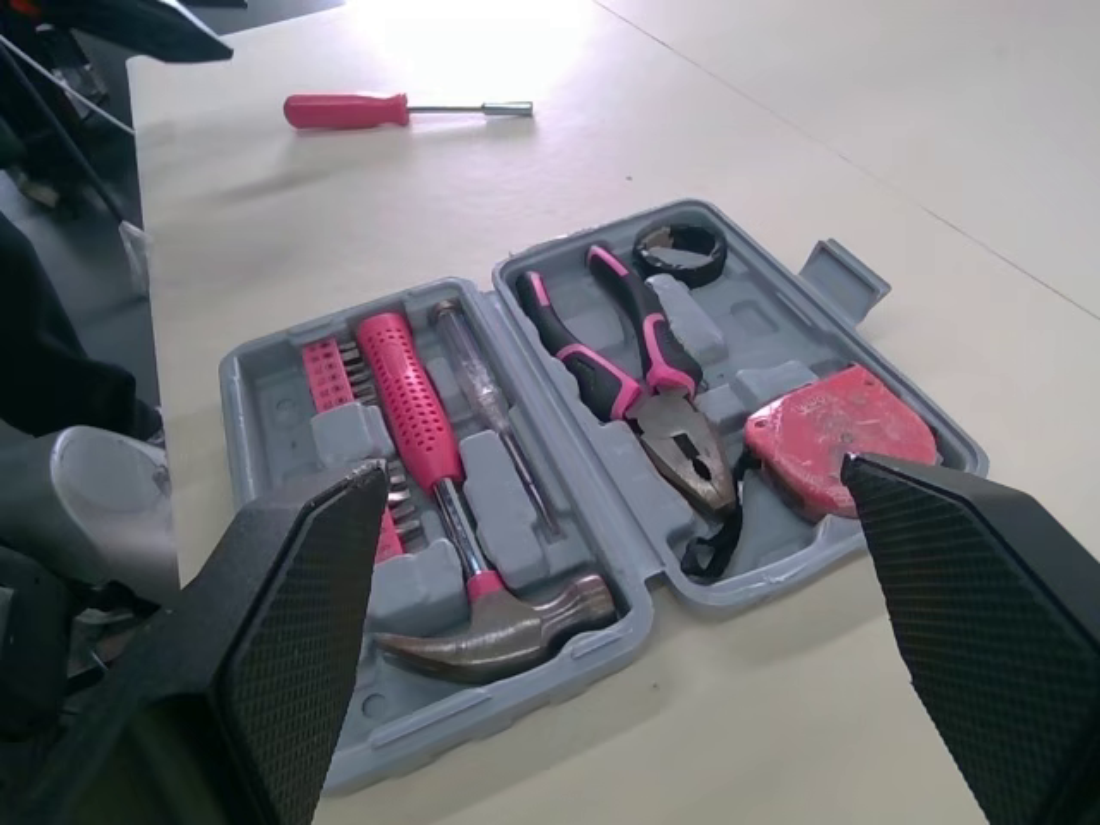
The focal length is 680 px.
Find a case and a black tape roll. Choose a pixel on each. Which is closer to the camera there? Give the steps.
Case: at (765, 330), depth ~ 29.6 cm
Black tape roll: at (690, 253), depth ~ 33.6 cm
Depths: 29.6 < 33.6
Answer: case
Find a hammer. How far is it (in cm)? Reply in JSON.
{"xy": [513, 635], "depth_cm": 20.8}
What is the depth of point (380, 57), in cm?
56.1
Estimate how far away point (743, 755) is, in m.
0.195
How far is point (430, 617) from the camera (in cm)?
21.8
